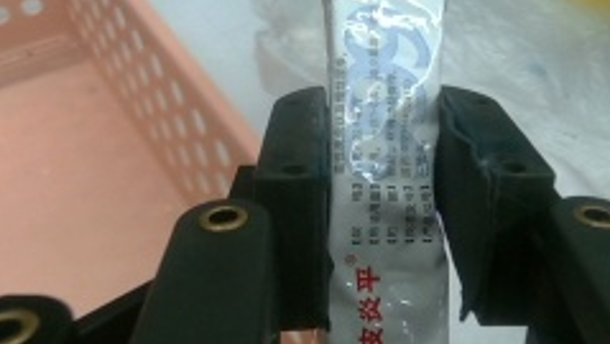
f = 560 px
Between the silver ointment tube at (381, 156) and point (253, 123), which is at greater depth?
1) point (253, 123)
2) the silver ointment tube at (381, 156)
1) point (253, 123)
From the camera's point of view, which is nearer: point (230, 47) or point (284, 143)?
1) point (230, 47)
2) point (284, 143)
2) point (284, 143)
how far away is point (67, 329) from the silver ointment tube at (381, 156)
1) 2 inches
2) 4 inches
1) 2 inches
depth from camera for point (496, 29)
1) 7 inches
2) 3 inches
3) 13 inches
4) 2 inches
3) 13 inches
Which is nearer to the camera, would you say: point (67, 329) or point (363, 159)?
1) point (67, 329)
2) point (363, 159)
1) point (67, 329)
How far does point (164, 312) sit from point (496, 29)?
1) 7 inches
2) 12 inches
3) 22 inches
2) 12 inches
